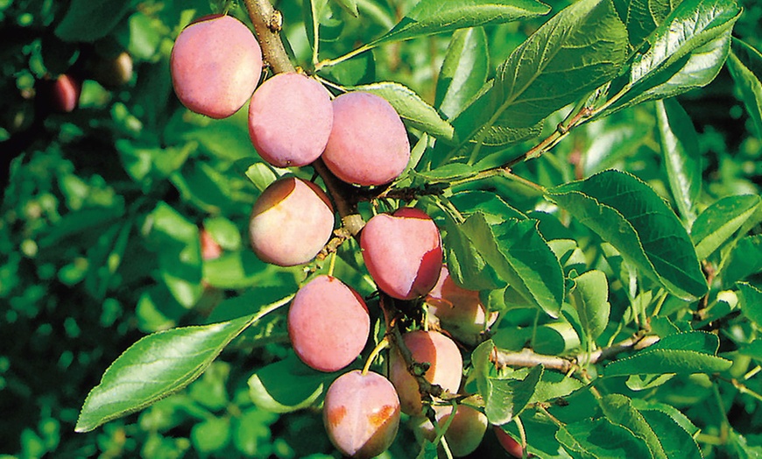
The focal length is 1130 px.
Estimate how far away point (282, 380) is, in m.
0.522
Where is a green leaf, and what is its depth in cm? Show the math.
Location: (159, 367)
Edges: (77, 420), (291, 297)
Apparent size = sqrt((291 - 77)^2 + (420 - 297)^2) = 247 px
Physical size: about 10.0 cm
Depth = focal length * physical size / apparent size = 1130 * 10.0 / 247 = 45.7 cm
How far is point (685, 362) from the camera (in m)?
0.450
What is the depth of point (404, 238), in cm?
46.1
